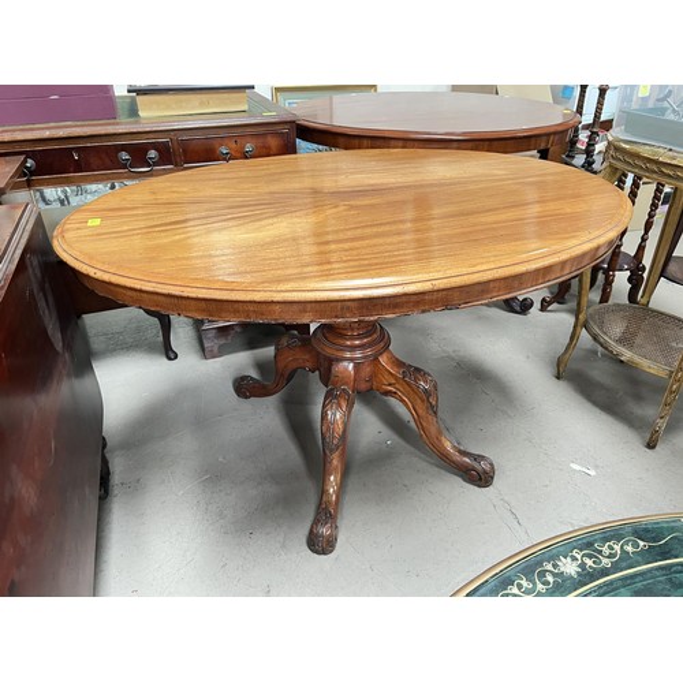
measured depth of the sideboard drawer at (96, 157) (feet): 7
lens-to-carved claw foot at (323, 533) distance (feet): 6
the spot at pixel (94, 144) depth value (feet): 7
measured depth of the spot at pixel (193, 583) (feet): 6
the spot at pixel (254, 480) range from camera (feet): 7
the spot at pixel (243, 545) camera range (feet): 6
